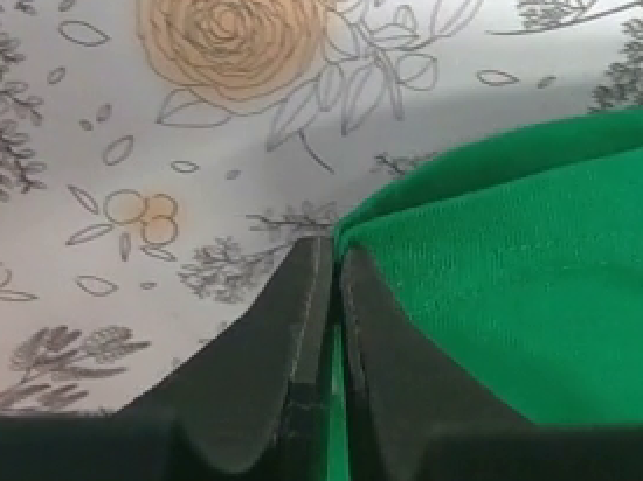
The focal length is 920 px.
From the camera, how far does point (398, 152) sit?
20.8cm

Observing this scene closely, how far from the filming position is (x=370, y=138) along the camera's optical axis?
20.5cm

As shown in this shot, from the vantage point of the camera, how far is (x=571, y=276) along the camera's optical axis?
0.679ft

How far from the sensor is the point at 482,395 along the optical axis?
8.5 cm

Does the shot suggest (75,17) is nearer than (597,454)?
No

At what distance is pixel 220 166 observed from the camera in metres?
0.207

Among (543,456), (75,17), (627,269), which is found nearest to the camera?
(543,456)

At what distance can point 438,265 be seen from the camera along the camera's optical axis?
0.198m

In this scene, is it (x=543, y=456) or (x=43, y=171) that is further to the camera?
(x=43, y=171)

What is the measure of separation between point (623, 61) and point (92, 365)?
5.77 inches

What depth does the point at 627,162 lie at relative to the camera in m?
0.192

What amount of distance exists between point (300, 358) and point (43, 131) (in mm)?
125

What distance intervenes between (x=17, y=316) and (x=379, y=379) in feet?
0.512

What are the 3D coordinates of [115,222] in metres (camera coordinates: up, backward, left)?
(0.004, -0.213, 0.047)

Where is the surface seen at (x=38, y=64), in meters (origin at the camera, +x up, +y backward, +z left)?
(0.037, -0.192, 0.060)

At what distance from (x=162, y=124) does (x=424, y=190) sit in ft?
0.193

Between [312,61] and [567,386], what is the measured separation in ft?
0.328

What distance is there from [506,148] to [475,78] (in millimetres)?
18

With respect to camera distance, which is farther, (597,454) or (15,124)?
(15,124)

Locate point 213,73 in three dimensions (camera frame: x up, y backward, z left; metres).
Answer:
(0.036, -0.195, 0.023)

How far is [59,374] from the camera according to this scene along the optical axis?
234 millimetres

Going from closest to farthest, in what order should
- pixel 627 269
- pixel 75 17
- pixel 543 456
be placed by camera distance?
pixel 543 456, pixel 75 17, pixel 627 269

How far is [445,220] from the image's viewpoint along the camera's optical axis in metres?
0.192
